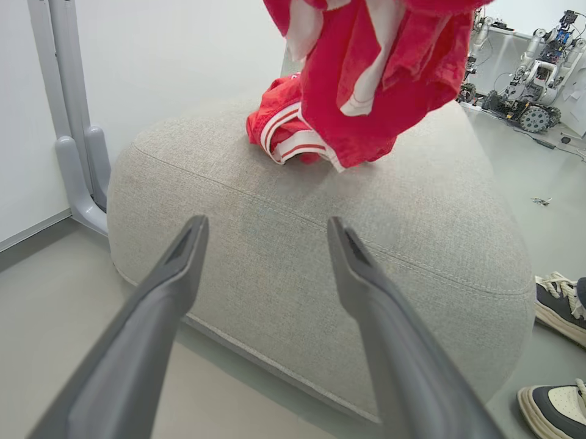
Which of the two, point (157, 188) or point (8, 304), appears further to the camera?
point (8, 304)

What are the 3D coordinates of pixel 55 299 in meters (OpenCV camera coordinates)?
(-0.434, 0.149, 0.498)

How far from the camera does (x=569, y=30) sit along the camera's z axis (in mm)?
1980

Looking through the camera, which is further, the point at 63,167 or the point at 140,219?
the point at 63,167

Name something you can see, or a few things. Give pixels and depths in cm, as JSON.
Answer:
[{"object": "bunched garment", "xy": [282, 131], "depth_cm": 31.8}]

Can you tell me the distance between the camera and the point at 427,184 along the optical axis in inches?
14.77

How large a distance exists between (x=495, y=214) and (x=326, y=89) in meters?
0.266

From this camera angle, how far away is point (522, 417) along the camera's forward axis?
0.555 metres

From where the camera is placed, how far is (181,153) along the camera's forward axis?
35.6 cm

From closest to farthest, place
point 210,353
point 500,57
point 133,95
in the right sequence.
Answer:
point 210,353 → point 133,95 → point 500,57

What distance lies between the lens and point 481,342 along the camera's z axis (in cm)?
29.7

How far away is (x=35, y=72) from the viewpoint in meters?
0.425

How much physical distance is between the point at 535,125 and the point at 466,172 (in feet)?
8.182

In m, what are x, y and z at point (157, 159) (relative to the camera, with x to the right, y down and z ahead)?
(-0.169, -0.076, 0.356)

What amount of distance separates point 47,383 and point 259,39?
113.6cm

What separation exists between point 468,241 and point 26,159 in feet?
2.204

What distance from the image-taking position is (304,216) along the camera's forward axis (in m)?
0.318

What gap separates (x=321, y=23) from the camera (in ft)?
0.661
